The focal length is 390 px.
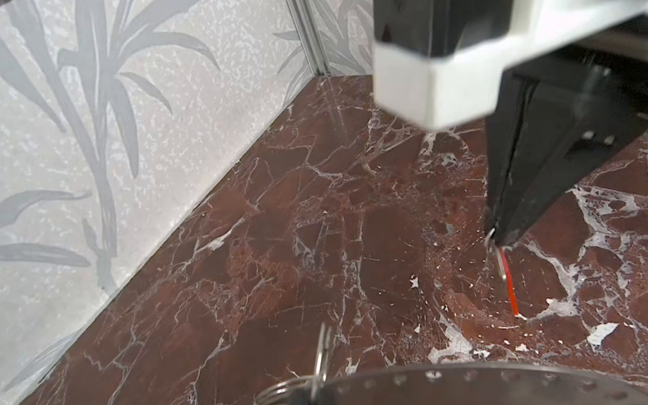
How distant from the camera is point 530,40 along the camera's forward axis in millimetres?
114

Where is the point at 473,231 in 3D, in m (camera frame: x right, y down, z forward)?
(0.164, 0.029, 0.433)

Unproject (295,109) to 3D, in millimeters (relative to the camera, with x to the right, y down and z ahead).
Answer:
(-58, -174, 769)

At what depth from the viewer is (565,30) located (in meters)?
0.12

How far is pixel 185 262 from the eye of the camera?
0.56 metres

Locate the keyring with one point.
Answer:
(541,382)

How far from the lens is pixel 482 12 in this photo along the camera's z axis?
0.10m

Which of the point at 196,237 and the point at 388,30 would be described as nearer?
the point at 388,30

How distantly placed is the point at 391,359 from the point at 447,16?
322mm

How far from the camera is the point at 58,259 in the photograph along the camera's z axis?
0.53 m

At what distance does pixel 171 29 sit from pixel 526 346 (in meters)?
0.63

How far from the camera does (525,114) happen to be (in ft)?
0.53

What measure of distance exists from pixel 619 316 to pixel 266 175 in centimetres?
47.8

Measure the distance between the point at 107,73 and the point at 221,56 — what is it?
0.690 ft

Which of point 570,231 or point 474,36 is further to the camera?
point 570,231

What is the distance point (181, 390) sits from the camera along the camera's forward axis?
415 mm

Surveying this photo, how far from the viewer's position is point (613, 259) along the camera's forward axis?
362 mm

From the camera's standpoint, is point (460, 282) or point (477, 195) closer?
point (460, 282)
